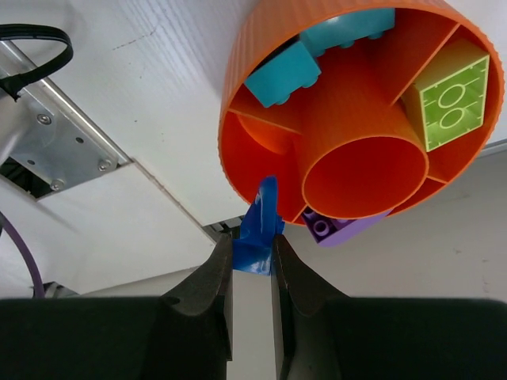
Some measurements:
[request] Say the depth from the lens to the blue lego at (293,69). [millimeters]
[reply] 139 millimeters
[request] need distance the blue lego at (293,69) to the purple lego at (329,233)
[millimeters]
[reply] 107 millimeters
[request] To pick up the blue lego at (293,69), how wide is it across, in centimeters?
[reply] 1.8 centimeters
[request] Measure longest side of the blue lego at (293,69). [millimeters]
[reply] 31 millimeters
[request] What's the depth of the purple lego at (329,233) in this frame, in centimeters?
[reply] 20.2 centimeters
